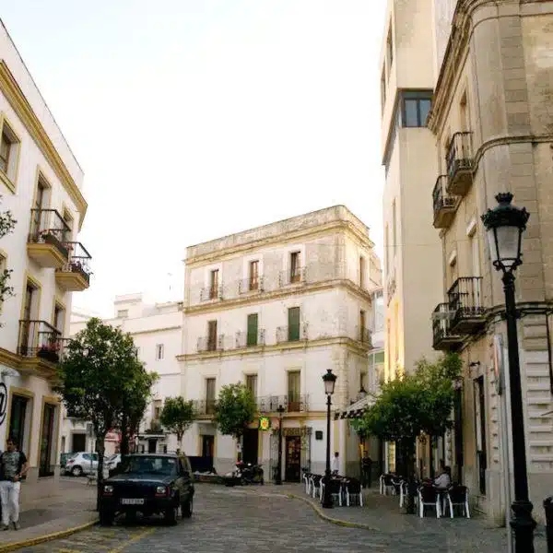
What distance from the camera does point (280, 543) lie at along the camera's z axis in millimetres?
12656

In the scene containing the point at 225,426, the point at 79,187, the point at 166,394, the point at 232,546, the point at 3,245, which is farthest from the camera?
the point at 166,394

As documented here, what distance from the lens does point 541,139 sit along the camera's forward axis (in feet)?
51.8

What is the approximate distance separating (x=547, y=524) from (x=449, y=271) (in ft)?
44.3

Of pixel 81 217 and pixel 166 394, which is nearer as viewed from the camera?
pixel 81 217

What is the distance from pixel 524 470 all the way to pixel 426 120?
2145 centimetres

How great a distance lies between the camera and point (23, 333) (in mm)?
18484

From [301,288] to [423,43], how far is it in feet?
55.7

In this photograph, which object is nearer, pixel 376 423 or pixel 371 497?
pixel 376 423

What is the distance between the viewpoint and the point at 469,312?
661 inches

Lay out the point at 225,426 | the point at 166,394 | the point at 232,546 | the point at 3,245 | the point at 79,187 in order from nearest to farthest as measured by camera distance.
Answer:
the point at 232,546 < the point at 3,245 < the point at 79,187 < the point at 225,426 < the point at 166,394

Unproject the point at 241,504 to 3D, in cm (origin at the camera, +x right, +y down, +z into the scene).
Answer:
(-111, 712, 2248)

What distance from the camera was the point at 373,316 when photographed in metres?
42.6

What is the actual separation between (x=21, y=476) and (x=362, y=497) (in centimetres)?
1222

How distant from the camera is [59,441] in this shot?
22.5 meters

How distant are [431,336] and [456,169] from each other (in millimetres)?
9386

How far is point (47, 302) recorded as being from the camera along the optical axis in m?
20.6

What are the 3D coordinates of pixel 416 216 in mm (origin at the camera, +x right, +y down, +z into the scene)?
(5168, -2235, 26672)

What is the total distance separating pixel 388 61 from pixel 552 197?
17.0 m

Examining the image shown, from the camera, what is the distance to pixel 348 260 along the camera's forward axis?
40.9m

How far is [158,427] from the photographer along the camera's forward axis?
48.5 metres

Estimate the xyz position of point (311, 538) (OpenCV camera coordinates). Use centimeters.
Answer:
(66, 485, 1333)

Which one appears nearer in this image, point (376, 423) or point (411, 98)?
point (376, 423)
